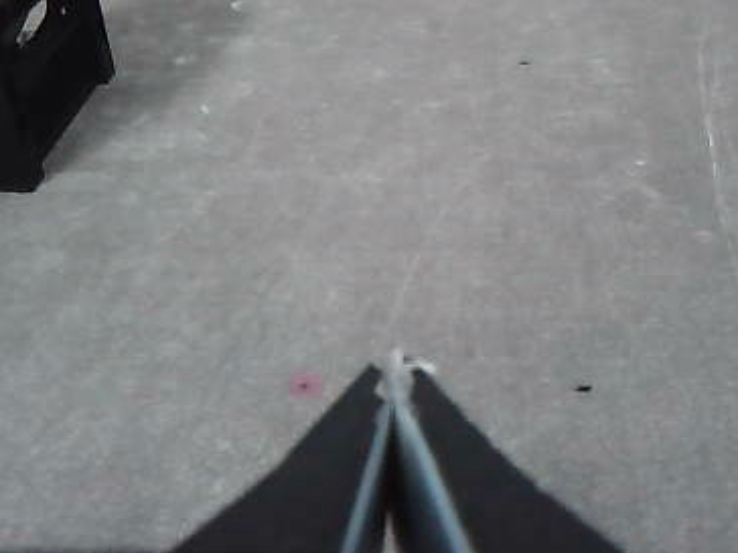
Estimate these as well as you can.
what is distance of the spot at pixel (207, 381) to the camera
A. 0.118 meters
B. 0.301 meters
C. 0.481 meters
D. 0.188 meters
B
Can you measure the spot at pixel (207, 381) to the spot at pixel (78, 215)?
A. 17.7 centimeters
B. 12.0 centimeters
B
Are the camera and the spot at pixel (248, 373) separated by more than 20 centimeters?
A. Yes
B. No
A
